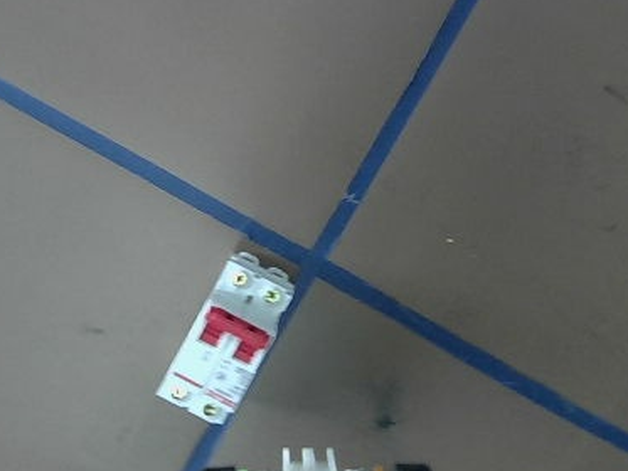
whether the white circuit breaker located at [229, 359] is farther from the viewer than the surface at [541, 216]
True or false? False.
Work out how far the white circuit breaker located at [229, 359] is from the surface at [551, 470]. 8.0 inches.
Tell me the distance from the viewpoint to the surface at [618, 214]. 16.8 inches.
